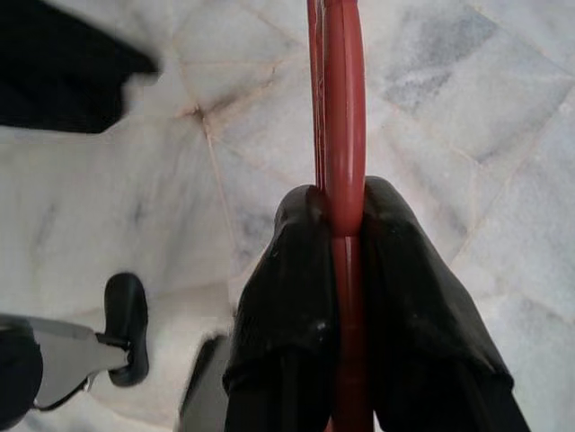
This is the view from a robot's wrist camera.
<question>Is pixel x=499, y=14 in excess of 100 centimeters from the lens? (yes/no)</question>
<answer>no</answer>
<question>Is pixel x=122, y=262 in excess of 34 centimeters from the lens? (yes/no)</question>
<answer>yes</answer>
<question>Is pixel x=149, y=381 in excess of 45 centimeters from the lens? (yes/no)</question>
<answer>yes</answer>
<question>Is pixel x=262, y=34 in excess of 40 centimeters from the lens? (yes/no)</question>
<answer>yes</answer>
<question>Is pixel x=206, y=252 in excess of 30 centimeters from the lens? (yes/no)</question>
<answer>yes</answer>
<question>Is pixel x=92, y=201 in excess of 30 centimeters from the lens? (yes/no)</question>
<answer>yes</answer>
